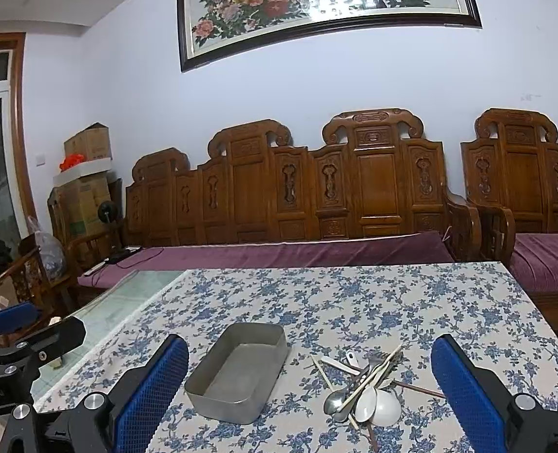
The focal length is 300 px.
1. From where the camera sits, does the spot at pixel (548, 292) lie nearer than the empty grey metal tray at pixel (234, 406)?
Nope
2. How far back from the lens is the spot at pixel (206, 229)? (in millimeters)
1819 millimeters
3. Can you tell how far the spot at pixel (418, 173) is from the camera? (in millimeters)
1369 millimeters
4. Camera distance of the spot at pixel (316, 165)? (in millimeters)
1560 millimeters
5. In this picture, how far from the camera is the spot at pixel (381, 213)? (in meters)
1.44 meters
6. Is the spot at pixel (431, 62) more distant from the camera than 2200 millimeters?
Nope
